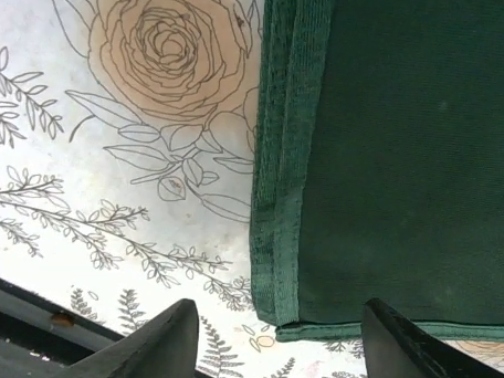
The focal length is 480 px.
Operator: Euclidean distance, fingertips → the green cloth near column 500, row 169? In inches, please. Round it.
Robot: Approximately 3 inches.
